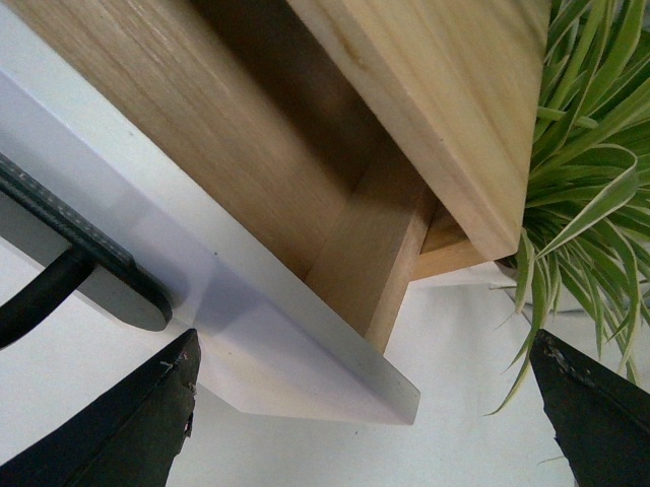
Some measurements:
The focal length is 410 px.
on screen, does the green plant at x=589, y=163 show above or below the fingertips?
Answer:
In the 2D image, the green plant at x=589, y=163 is above the fingertips.
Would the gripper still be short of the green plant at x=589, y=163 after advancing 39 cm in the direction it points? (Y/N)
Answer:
N.
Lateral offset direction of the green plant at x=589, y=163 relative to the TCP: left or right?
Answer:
From what I can see, right.
